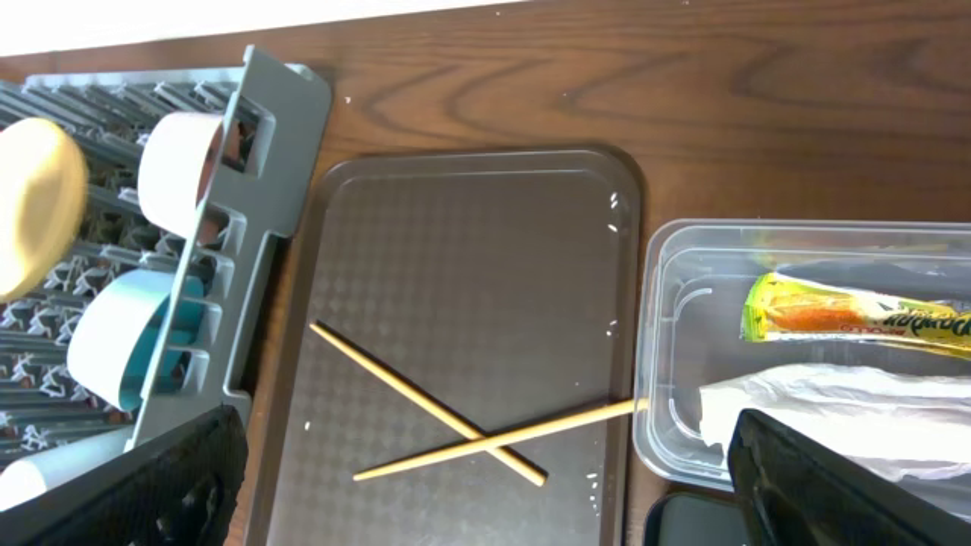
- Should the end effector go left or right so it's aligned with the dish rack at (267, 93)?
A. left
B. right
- A
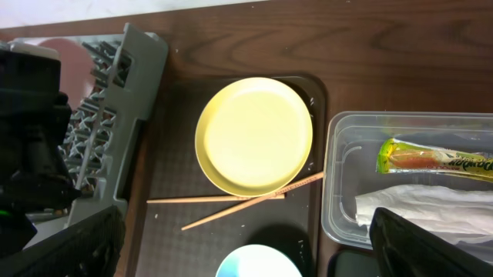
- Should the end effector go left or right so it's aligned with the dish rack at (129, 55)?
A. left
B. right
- A
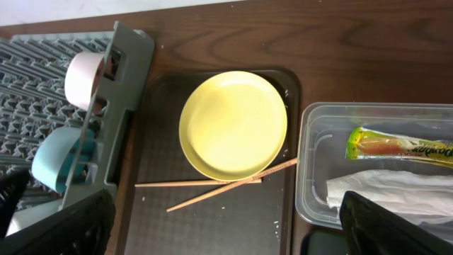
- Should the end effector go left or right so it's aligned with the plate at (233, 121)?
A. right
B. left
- A
